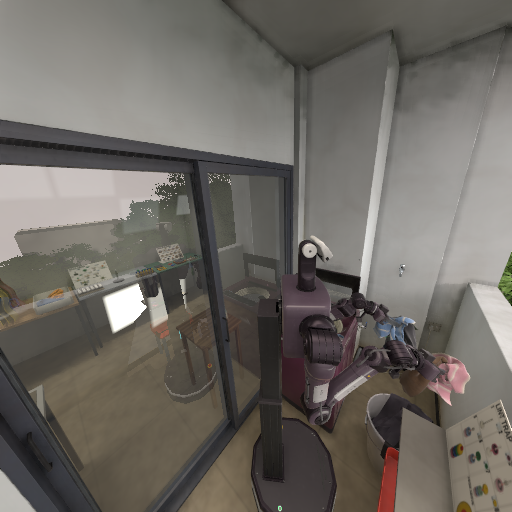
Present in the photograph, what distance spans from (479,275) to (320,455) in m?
1.796

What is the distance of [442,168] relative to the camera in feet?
4.610

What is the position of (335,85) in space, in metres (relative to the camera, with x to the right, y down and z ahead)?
(0.566, -1.213, 1.308)

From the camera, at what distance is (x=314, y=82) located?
4.543 ft

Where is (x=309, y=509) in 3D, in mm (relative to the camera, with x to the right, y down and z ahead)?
(288, 1364, 990)

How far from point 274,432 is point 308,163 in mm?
1857

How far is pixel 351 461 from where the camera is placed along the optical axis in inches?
52.79

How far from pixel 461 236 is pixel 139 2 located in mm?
2325

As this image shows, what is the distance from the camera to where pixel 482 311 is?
3.825 feet

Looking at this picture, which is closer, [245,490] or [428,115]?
[245,490]

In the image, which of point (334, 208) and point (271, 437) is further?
point (334, 208)

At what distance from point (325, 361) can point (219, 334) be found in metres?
0.873

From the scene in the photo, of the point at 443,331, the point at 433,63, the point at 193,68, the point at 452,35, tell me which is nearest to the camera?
the point at 193,68

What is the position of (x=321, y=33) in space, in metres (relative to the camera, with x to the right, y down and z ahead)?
(0.381, -1.293, 1.069)

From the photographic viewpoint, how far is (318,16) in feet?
3.163

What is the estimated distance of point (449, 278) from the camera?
1584 mm

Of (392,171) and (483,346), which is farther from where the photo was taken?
(392,171)

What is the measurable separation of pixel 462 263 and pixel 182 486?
267.7 cm

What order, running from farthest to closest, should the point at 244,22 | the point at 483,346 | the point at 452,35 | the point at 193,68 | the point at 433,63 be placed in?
1. the point at 433,63
2. the point at 452,35
3. the point at 483,346
4. the point at 244,22
5. the point at 193,68

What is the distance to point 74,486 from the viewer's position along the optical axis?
2.545 ft

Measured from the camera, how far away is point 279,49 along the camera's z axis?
1.169 metres

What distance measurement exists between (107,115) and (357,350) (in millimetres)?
2781

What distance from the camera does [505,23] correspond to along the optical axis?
1076 mm
